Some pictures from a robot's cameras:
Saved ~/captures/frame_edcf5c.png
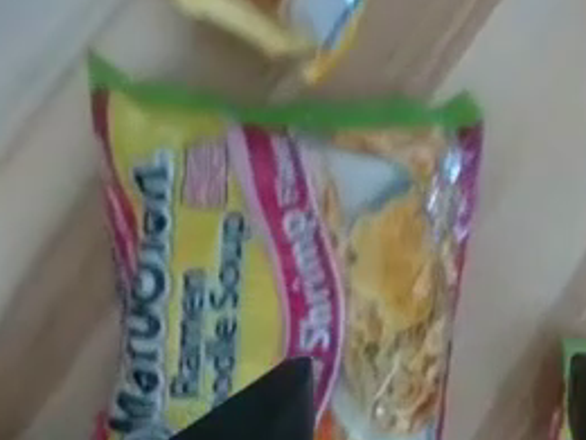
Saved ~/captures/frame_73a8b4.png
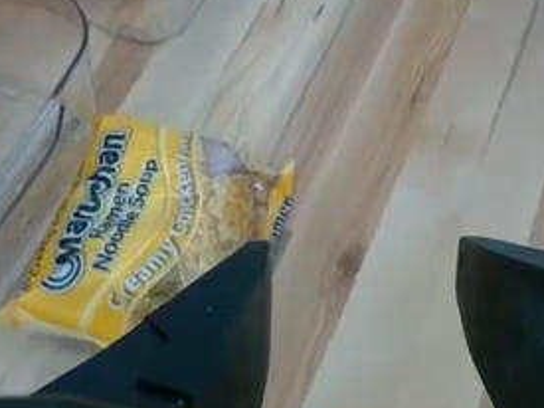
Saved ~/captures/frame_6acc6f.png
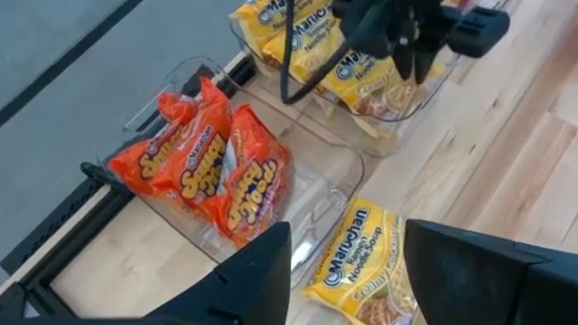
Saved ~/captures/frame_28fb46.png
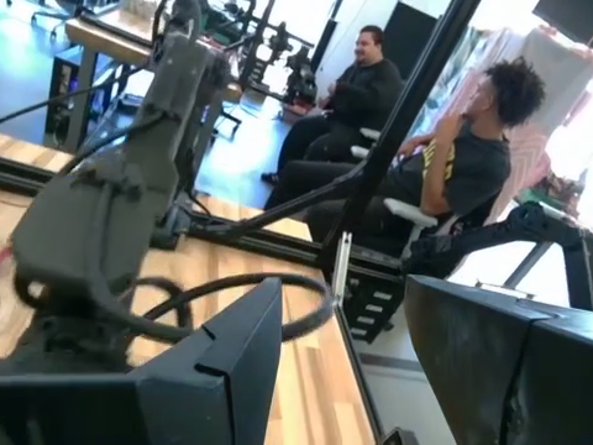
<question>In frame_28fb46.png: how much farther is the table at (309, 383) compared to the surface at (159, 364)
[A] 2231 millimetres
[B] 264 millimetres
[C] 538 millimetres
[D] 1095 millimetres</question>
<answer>C</answer>
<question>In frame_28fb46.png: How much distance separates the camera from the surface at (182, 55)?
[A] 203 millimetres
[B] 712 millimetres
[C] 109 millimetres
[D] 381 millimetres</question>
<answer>D</answer>
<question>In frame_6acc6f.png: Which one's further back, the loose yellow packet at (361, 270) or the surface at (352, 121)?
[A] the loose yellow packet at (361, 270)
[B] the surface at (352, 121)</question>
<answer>B</answer>
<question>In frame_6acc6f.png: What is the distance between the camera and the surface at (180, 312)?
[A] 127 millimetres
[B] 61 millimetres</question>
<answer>B</answer>
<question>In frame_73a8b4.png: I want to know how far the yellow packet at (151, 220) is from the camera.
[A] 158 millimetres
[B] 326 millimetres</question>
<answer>B</answer>
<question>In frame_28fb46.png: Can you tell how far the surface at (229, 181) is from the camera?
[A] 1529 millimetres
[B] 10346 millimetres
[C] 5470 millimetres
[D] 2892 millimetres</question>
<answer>D</answer>
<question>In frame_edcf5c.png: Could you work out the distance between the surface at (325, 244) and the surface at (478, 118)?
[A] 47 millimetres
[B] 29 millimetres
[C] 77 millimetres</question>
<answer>C</answer>
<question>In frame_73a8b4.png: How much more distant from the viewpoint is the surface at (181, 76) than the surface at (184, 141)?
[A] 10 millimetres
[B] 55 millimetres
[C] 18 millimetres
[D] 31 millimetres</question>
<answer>B</answer>
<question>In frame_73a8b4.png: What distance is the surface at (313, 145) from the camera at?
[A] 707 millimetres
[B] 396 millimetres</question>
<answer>B</answer>
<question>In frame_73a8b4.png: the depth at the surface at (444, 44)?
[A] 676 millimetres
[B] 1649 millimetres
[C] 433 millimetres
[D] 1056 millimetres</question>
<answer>C</answer>
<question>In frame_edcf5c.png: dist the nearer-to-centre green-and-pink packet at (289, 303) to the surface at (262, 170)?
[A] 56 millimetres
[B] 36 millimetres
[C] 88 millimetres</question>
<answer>B</answer>
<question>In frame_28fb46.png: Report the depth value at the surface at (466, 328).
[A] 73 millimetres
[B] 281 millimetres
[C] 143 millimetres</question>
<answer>A</answer>
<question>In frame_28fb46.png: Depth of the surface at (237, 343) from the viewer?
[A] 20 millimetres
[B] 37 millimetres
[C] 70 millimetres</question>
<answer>C</answer>
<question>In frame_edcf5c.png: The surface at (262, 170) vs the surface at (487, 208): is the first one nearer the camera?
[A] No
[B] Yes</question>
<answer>B</answer>
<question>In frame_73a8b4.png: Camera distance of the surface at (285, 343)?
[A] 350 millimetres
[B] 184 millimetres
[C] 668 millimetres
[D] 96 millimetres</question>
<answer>A</answer>
